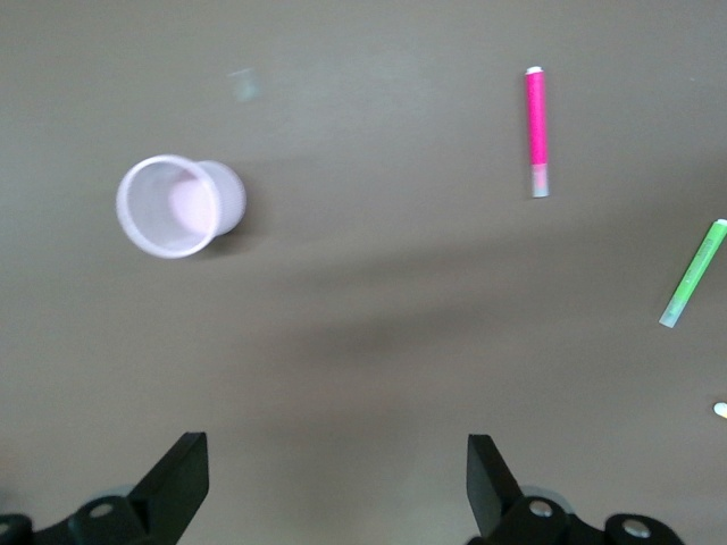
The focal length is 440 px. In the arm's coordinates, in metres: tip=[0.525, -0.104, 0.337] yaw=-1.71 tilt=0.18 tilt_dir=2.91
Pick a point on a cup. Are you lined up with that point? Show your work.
Cup: pixel (177, 201)
Going straight down, the gripper lands at: (362, 254)
Error right in the image ~ -0.191 m
Error up in the image ~ 0.063 m
Image right, in the arm's axes = (cos(yaw), sin(yaw)) = (cos(-1.71), sin(-1.71)) = (-0.139, -0.990)
Image up, in the arm's axes = (-sin(yaw), cos(yaw)) = (0.990, -0.139)
Move = error right * image right + error up * image up = -0.191 * (-0.139, -0.990) + 0.063 * (0.990, -0.139) = (0.089, 0.180) m
Target = tip + move = (0.525, -0.104) + (0.089, 0.180) = (0.614, 0.076) m
Length of the move = sqrt(0.089**2 + 0.180**2) = 0.201 m
Lined up (within 0.02 m)? 0.201 >= 0.02, so no
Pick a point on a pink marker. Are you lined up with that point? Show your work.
Pink marker: pixel (534, 76)
Going straight down, the gripper lands at: (362, 254)
Error right in the image ~ 0.174 m
Error up in the image ~ 0.179 m
Image right, in the arm's axes = (cos(yaw), sin(yaw)) = (cos(-1.71), sin(-1.71)) = (-0.139, -0.990)
Image up, in the arm's axes = (-sin(yaw), cos(yaw)) = (0.990, -0.139)
Move = error right * image right + error up * image up = 0.174 * (-0.139, -0.990) + 0.179 * (0.990, -0.139) = (0.153, -0.197) m
Target = tip + move = (0.525, -0.104) + (0.153, -0.197) = (0.678, -0.301) m
Length of the move = sqrt(0.153**2 + (-0.197)**2) = 0.249 m
Lined up (within 0.02 m)? 0.249 >= 0.02, so no
